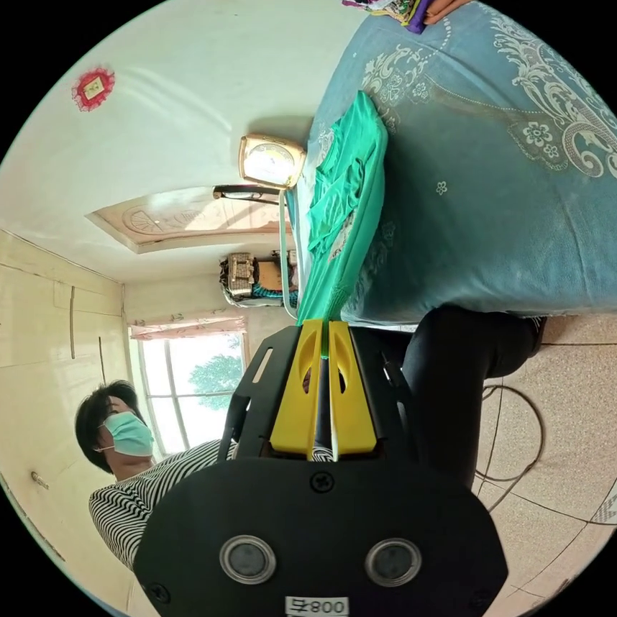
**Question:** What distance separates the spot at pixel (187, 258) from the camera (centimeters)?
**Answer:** About 234.7 cm

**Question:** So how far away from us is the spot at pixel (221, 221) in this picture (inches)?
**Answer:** About 72.5 in

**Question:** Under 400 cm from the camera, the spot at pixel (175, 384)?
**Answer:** Yes

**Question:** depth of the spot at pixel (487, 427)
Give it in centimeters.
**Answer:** About 52.3 cm

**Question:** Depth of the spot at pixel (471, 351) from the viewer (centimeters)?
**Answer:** About 24.3 cm

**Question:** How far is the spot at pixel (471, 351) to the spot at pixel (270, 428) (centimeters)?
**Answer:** About 32.1 cm

